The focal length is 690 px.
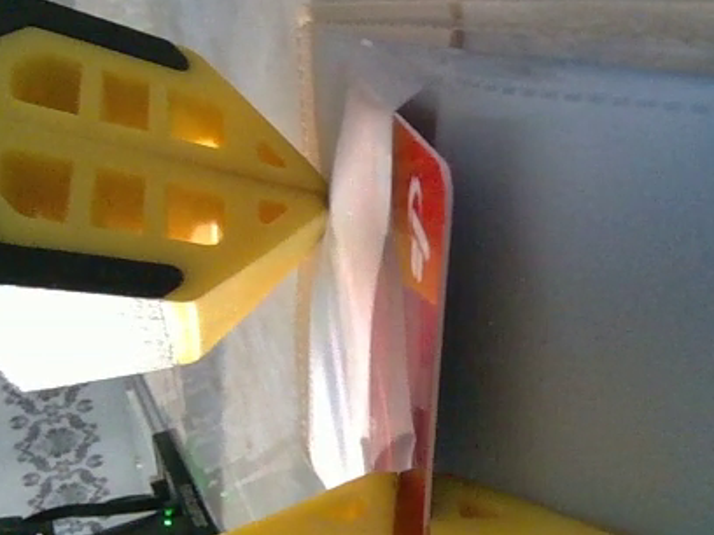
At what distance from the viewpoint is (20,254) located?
97mm

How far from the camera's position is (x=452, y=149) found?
0.315ft

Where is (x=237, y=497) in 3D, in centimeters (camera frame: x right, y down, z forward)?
(-5.0, 9.6, 29.5)

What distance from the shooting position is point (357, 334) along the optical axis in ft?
0.399

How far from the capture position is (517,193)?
0.084 metres

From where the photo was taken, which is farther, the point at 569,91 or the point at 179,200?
the point at 179,200

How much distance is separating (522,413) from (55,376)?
3.36 inches

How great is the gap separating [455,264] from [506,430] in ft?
0.080

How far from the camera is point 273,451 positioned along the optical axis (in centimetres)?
22.7

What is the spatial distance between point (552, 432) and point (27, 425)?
0.666 m

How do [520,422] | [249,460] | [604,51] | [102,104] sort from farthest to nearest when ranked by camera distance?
[249,460] > [102,104] > [520,422] > [604,51]

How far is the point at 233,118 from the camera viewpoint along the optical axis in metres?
0.127

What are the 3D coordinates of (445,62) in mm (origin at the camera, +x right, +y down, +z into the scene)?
(12, -29, 95)

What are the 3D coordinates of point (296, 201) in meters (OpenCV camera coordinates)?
(-0.011, -0.012, 0.127)

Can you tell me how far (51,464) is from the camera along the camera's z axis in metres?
0.670

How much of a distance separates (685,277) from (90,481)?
718 mm

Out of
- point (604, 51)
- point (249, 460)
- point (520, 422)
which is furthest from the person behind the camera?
point (249, 460)

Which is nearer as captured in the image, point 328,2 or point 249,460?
point 328,2

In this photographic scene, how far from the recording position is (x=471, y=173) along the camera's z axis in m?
0.093

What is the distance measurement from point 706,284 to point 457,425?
0.054 meters

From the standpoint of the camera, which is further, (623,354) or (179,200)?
(179,200)

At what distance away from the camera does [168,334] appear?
0.385 ft
